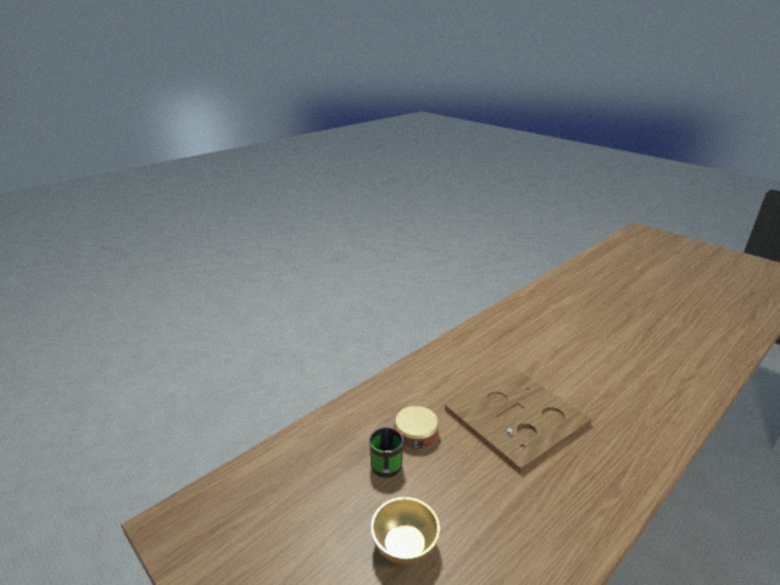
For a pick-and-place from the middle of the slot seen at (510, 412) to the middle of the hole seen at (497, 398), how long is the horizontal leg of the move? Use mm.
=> 43 mm
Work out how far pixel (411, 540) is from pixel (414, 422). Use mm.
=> 224 mm
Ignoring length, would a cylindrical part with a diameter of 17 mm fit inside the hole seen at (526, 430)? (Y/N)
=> Y
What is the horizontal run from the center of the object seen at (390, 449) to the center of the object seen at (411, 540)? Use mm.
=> 156 mm
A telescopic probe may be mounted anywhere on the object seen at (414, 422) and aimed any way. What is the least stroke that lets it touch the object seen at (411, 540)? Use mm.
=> 139 mm
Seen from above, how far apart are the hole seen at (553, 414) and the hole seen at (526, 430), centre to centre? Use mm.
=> 74 mm
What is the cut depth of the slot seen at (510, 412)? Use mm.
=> 4 mm
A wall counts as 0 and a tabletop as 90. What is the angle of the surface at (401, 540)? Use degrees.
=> 90 degrees
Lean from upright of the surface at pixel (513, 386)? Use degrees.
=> 90 degrees
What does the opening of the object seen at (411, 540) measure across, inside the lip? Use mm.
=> 96 mm
